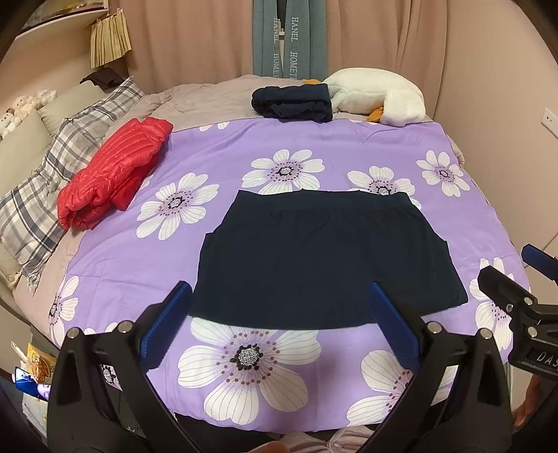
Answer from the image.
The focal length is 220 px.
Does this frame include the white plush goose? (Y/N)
Y
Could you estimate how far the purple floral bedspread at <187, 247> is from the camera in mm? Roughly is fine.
472
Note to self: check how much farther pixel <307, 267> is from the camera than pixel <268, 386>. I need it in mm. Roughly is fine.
137
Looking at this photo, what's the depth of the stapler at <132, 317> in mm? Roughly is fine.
stapler not visible
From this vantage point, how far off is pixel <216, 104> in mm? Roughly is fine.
944
